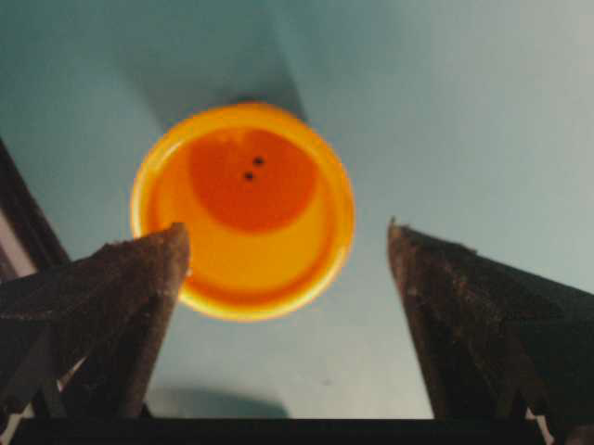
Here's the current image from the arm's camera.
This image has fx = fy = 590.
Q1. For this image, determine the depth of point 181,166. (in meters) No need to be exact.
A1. 0.20m

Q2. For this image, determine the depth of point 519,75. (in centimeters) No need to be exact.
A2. 22cm

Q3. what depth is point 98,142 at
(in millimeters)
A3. 214mm

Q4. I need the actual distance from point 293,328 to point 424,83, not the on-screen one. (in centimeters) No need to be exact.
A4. 11cm

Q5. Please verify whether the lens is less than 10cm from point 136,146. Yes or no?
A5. No

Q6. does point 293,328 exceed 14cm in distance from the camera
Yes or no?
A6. Yes

